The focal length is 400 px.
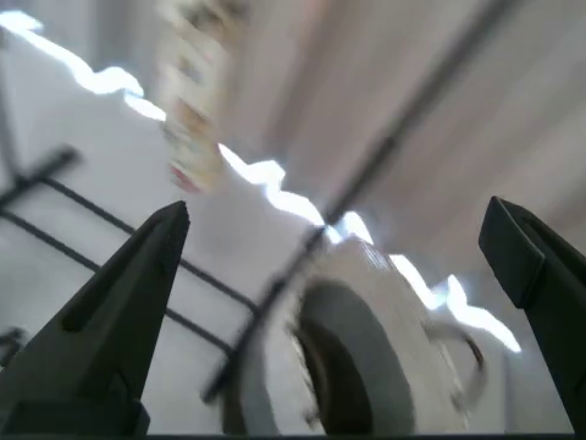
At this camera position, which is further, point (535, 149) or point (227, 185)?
point (227, 185)

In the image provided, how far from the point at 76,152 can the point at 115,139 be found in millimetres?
120

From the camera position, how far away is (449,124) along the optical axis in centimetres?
93.2

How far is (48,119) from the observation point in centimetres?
120.2

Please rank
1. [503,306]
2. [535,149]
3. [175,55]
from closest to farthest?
1. [175,55]
2. [535,149]
3. [503,306]

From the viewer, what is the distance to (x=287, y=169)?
1235mm

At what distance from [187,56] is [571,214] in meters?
1.019

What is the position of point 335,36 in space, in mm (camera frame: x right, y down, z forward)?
(97, -422, 901)

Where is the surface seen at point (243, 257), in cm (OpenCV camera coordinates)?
(-14.8, 11.1, 120.4)

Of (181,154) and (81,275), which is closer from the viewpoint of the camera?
(181,154)

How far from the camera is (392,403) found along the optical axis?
0.868 meters

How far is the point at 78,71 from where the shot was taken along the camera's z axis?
131.7 cm

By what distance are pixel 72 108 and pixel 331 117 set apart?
82.4 cm

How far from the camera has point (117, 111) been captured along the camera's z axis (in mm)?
1308

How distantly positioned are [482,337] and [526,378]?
0.178 metres

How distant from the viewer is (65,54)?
4.305ft

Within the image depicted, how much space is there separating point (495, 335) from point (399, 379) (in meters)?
0.716

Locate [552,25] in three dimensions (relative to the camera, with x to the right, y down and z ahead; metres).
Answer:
(0.492, -0.369, 0.724)

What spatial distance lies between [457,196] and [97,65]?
119.7cm

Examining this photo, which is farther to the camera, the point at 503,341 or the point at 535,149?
the point at 503,341

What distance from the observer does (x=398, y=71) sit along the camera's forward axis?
88.9 cm

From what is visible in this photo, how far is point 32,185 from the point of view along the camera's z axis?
1.084 m

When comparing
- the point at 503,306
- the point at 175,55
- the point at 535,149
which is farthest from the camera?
the point at 503,306
